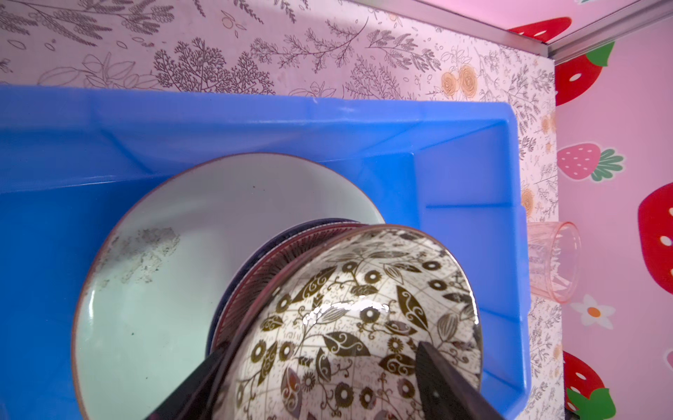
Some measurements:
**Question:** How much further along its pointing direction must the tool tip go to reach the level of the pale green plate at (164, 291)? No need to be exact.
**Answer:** Roughly 4 cm ahead of the tips.

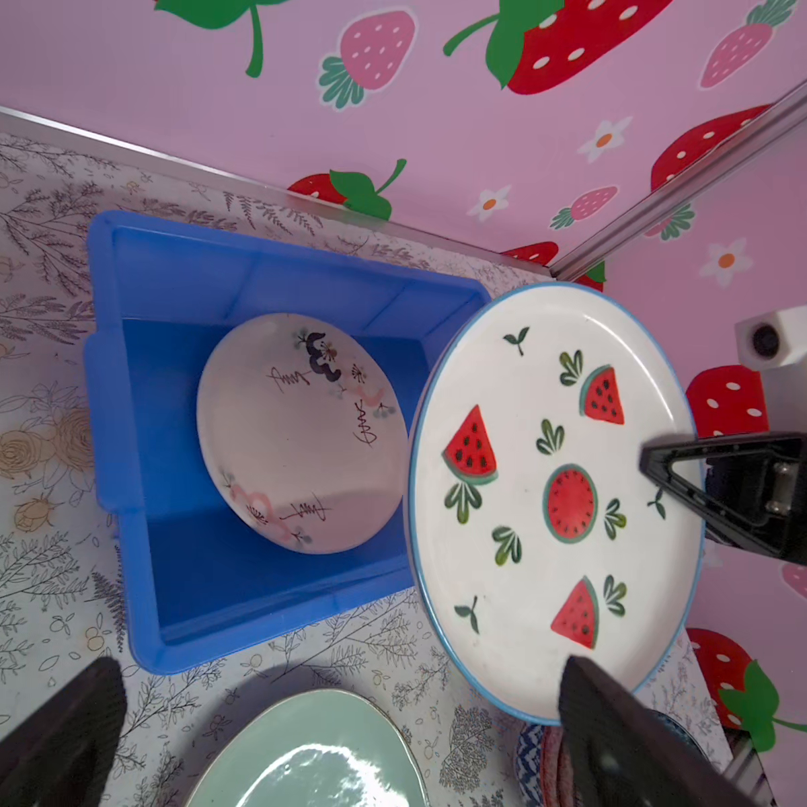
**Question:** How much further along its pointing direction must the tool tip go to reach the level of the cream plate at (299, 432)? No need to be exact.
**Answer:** Roughly 28 cm ahead of the tips.

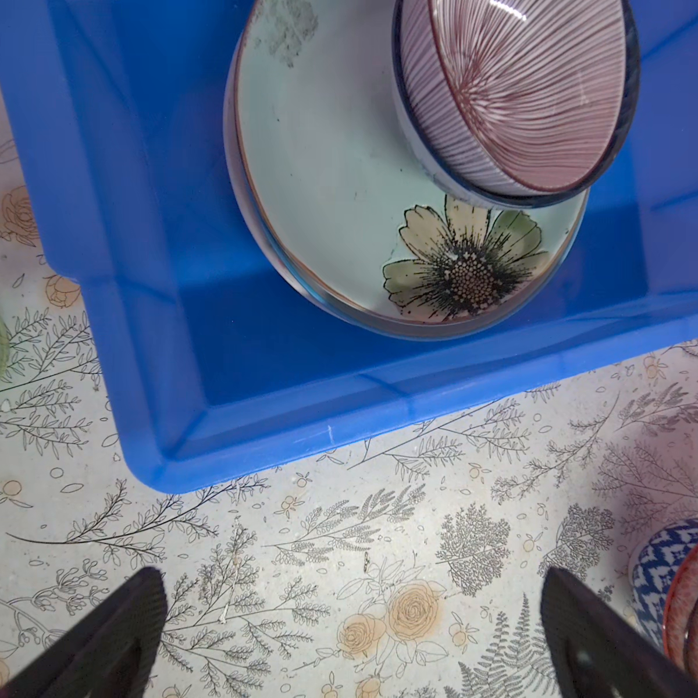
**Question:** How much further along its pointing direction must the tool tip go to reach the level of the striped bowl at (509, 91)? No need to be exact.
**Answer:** Roughly 17 cm ahead of the tips.

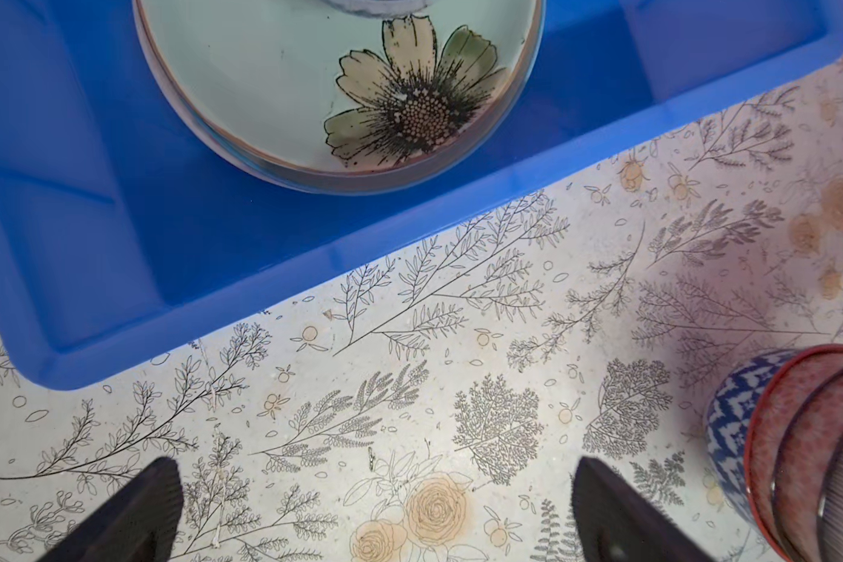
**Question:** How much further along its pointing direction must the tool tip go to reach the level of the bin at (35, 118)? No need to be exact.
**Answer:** Roughly 12 cm ahead of the tips.

